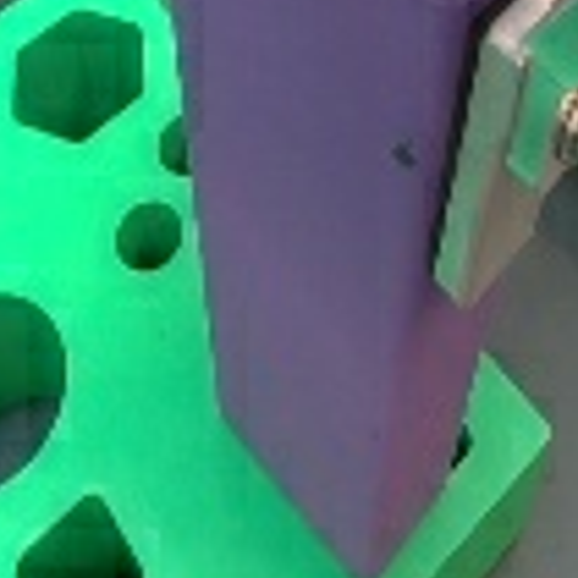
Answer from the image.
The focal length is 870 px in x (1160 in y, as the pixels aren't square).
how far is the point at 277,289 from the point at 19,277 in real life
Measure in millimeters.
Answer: 130 millimeters
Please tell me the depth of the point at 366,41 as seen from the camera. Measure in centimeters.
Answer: 11.6 centimeters
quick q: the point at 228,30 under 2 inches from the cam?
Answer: no
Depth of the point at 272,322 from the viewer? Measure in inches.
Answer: 7.3 inches
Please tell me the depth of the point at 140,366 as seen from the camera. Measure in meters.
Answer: 0.258 meters
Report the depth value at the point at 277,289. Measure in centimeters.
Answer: 17.5 centimeters
